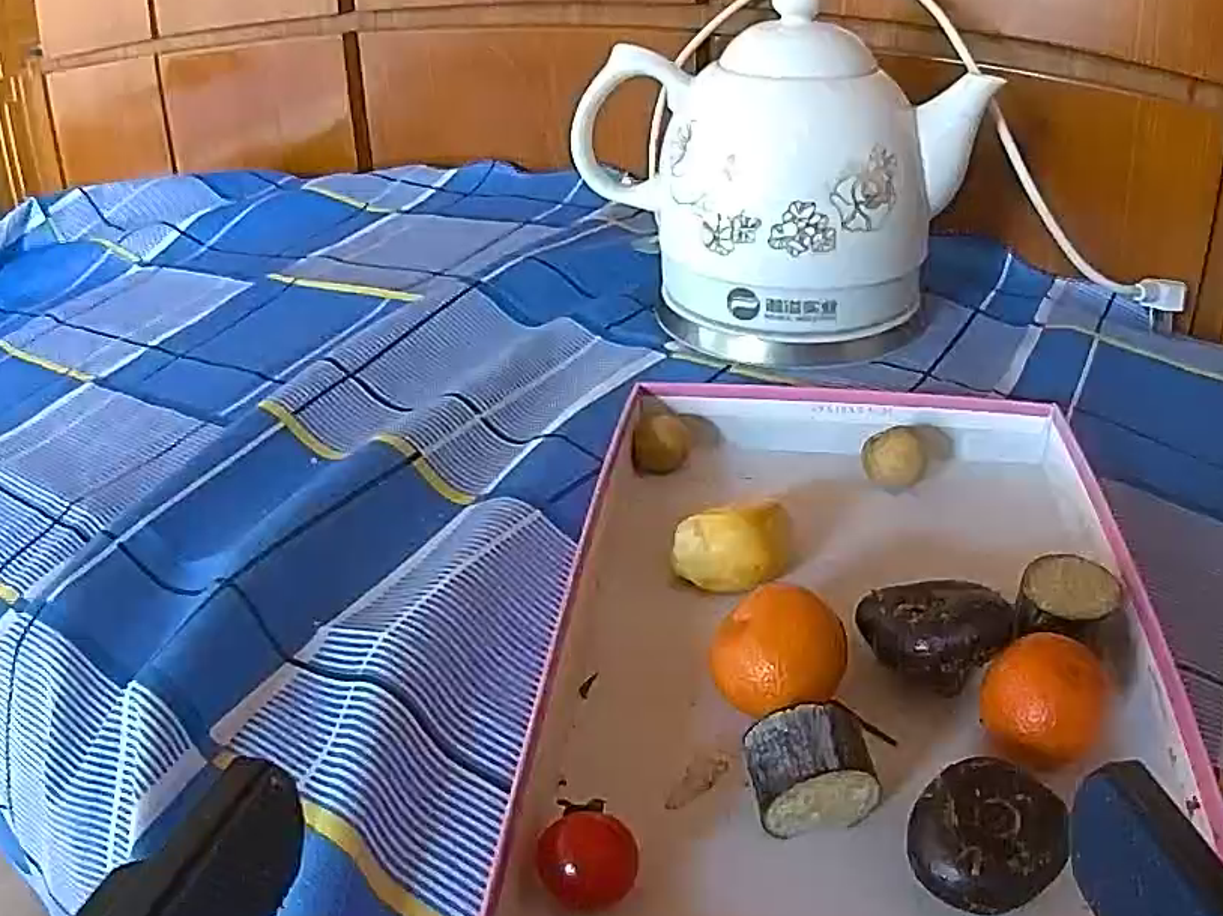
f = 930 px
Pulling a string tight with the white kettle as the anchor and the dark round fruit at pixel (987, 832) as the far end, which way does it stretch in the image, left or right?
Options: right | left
right
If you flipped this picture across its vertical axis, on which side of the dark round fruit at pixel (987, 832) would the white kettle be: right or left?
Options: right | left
right
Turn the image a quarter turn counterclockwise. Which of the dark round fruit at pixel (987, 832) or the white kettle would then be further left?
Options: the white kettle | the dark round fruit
the white kettle
